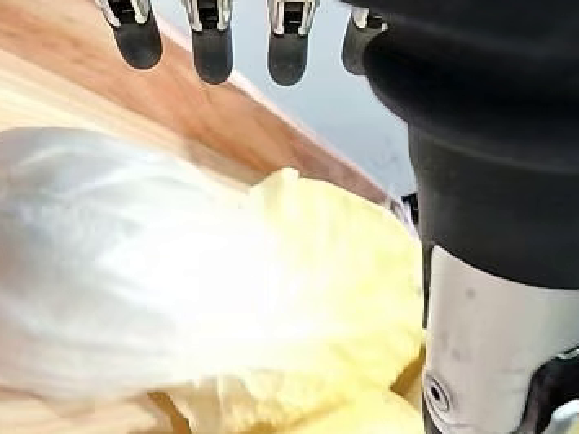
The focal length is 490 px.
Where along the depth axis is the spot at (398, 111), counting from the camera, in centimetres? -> 6.6 centimetres.
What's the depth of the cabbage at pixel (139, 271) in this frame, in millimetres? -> 153 millimetres.
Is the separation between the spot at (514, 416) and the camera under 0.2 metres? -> Yes.
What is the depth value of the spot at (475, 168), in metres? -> 0.067 metres.
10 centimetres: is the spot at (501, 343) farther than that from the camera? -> No.
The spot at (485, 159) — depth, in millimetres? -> 63 millimetres.
